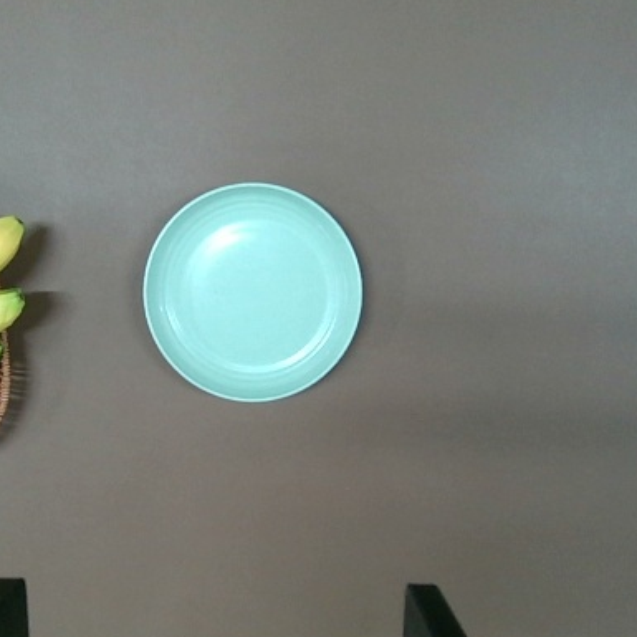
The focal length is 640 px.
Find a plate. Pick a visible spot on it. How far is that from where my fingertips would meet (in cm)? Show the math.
Where the fingertips would meet: pixel (216, 620), depth: about 16.4 cm
Plate: pixel (253, 278), depth: about 60.1 cm
Forward = object depth - fingertip depth = 60.1 - 16.4 = 43.7 cm
Right of the fingertips: about 0.8 cm
Down from the fingertips: about -15.5 cm
Total distance = sqrt(forward^2 + right^2 + down^2) = sqrt(43.7^2 + 0.8^2 + (-15.5)^2) = 46.4 cm
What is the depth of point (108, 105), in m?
0.57
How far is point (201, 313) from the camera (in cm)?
60.9
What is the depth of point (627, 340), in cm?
60.4
